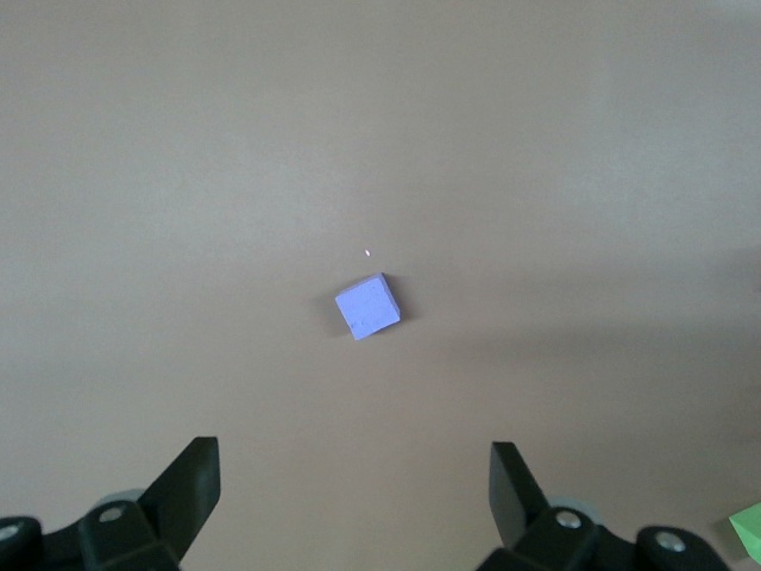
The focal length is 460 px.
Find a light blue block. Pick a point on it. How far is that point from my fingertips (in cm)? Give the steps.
Where the fingertips would meet: pixel (355, 464), depth ≈ 16.4 cm
Light blue block: pixel (369, 306), depth ≈ 56.8 cm
Forward = object depth - fingertip depth = 56.8 - 16.4 = 40.4 cm
Right of the fingertips ≈ -0.8 cm
Down from the fingertips ≈ -4.3 cm
Straight-line distance = √(forward² + right² + down²) = √(40.4² + (-0.8)² + (-4.3)²) = 40.6 cm
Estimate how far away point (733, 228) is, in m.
0.59
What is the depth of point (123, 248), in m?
0.63
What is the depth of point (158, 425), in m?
0.66
